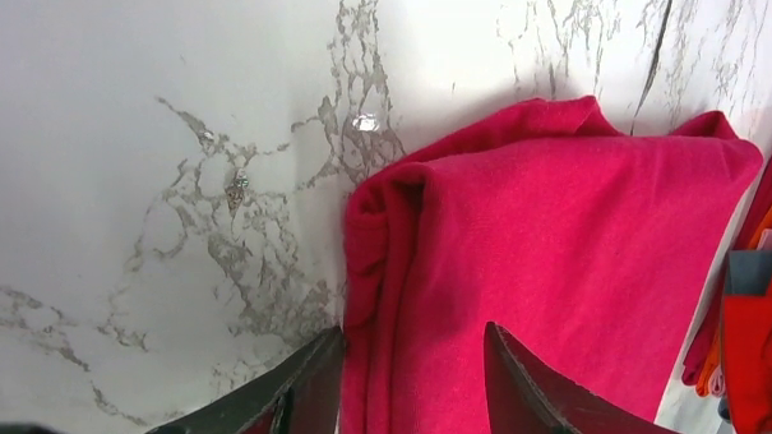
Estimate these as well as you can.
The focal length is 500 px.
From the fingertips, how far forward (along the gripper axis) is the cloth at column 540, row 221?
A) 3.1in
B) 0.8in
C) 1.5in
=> C
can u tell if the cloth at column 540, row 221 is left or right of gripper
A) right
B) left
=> A
